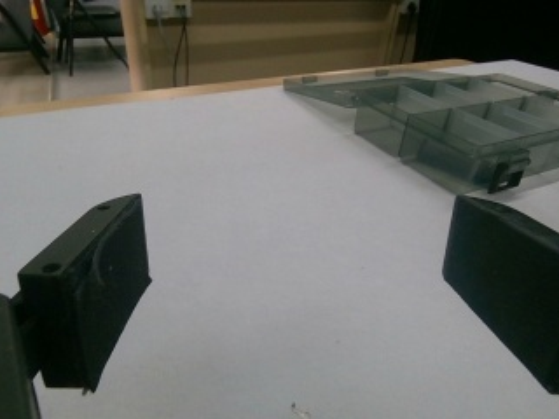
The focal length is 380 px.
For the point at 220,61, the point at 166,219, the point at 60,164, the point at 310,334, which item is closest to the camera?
the point at 310,334

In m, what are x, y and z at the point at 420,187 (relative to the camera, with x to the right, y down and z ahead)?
(0.105, -0.016, 0.291)

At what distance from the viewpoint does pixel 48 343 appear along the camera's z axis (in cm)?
6.6

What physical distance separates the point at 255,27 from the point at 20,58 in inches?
108.23

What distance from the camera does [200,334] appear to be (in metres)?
0.171

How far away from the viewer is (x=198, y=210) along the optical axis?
25.0 cm

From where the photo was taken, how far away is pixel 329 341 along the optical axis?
173 millimetres

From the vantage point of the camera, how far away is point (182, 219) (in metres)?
0.241

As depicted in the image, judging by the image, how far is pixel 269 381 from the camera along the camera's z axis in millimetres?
155

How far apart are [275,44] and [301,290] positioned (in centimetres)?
133.6

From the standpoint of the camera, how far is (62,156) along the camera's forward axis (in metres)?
0.299

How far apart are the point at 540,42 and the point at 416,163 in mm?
1095

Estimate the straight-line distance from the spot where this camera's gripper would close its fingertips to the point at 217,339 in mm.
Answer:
87

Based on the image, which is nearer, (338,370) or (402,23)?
(338,370)

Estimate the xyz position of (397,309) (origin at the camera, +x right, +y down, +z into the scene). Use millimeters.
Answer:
(58, 50, 192)

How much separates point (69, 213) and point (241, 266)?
121mm

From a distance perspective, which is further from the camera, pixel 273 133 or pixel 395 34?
pixel 395 34

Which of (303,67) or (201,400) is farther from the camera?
(303,67)

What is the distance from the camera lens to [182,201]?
257mm

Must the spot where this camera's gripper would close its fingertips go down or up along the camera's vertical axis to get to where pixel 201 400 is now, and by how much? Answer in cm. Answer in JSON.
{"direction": "down", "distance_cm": 7.3}

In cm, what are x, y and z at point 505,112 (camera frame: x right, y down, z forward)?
(19.8, -8.5, 34.3)

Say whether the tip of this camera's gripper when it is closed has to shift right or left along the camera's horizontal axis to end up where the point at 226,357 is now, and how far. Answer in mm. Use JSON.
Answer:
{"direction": "left", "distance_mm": 26}

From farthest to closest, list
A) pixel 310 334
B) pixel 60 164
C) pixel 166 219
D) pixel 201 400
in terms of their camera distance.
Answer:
pixel 60 164 > pixel 166 219 > pixel 310 334 > pixel 201 400

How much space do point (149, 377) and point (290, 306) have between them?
7.3 cm

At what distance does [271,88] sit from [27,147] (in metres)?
0.271

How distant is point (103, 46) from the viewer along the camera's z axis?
10.816ft

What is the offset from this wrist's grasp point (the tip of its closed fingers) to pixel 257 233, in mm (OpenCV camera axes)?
(-17, 13, 122)
